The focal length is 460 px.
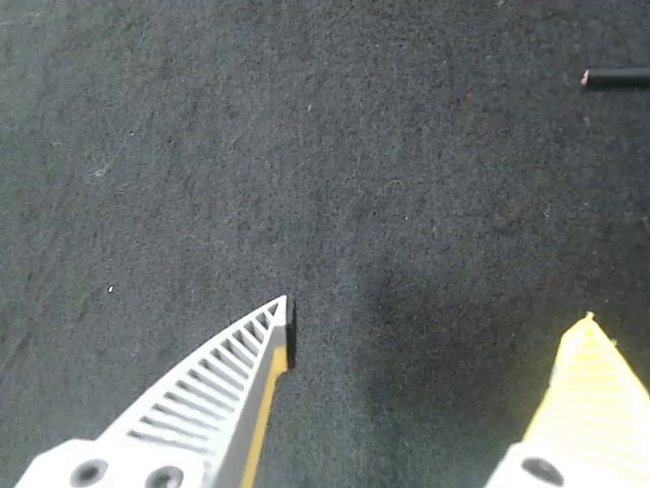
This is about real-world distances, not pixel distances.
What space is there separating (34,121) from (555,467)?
23.2 cm

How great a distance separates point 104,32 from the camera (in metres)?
0.207

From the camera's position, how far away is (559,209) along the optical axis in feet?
0.450

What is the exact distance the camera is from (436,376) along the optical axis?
0.456 ft

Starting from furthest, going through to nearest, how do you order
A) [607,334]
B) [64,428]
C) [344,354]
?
[64,428]
[344,354]
[607,334]

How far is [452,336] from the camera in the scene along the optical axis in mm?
140

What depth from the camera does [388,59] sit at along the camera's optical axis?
0.536 ft

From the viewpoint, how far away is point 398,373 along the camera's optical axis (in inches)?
5.60

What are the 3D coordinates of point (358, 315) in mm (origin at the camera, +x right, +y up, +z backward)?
(14, -25, -150)

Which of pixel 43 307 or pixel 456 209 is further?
pixel 43 307

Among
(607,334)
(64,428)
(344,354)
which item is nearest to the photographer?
(607,334)

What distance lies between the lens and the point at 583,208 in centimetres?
13.5

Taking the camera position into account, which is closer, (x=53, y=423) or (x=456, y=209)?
(x=456, y=209)

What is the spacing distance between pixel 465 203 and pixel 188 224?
3.95 inches

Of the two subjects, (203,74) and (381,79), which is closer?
(381,79)

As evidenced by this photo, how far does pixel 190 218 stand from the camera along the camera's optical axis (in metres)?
0.176

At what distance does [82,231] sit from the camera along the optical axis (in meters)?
0.191

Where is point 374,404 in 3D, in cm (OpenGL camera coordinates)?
(1.9, -5.1, -14.3)

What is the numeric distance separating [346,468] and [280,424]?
2.5cm

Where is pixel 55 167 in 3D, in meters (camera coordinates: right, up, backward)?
(-0.112, 0.031, -0.202)

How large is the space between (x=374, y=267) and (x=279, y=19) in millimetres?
104
